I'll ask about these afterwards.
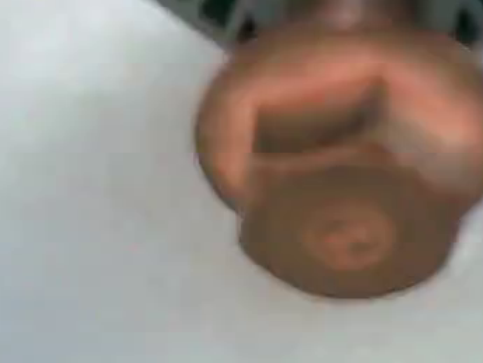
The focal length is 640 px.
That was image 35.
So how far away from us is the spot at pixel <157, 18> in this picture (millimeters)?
About 99 millimeters
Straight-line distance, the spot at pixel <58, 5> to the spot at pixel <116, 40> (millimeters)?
About 11 millimeters
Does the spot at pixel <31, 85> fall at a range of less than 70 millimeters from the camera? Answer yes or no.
No
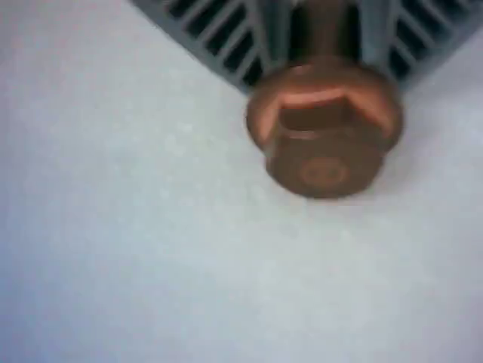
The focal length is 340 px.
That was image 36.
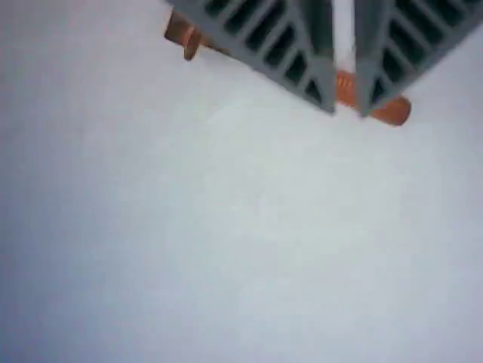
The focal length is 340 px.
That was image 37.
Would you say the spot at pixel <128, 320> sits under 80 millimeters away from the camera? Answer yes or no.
No
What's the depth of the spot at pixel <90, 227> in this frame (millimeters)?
About 221 millimeters
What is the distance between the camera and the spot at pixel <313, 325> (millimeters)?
About 199 millimeters
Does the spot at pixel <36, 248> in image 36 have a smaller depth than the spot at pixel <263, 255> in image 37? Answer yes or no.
Yes
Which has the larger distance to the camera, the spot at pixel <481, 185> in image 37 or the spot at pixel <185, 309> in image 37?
The spot at pixel <481, 185> in image 37
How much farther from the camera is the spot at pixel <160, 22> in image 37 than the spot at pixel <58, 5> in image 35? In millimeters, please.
200 millimeters
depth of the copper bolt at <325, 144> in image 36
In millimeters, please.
About 66 millimeters
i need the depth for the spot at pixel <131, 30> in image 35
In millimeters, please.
About 101 millimeters
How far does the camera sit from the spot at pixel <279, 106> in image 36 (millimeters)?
About 68 millimeters
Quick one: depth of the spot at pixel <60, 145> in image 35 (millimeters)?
About 116 millimeters
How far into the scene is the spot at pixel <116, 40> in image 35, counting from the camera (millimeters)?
About 102 millimeters
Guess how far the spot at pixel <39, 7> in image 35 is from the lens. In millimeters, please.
About 101 millimeters
